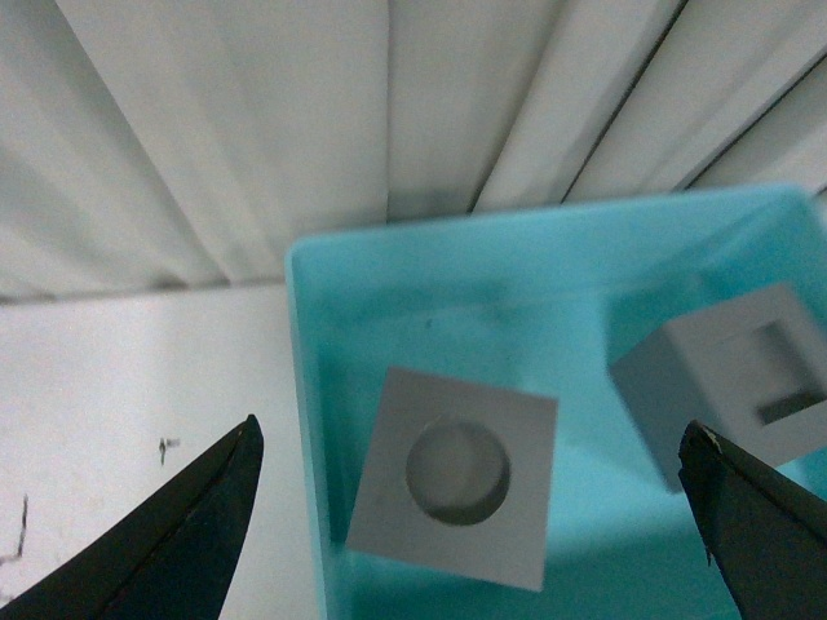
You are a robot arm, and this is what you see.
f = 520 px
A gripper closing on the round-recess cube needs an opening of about 3.5 inches.
